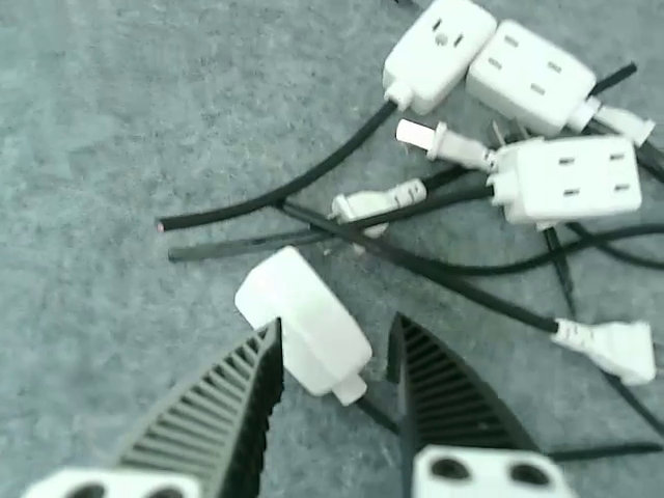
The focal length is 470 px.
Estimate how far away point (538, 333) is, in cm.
19.7
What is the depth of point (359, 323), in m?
0.19
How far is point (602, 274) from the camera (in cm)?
20.8
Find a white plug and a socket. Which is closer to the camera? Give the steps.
White plug: pixel (607, 347), depth ≈ 18.5 cm
Socket: pixel (296, 306), depth ≈ 15.9 cm
Comparison: 15.9 < 18.5
Closer: socket
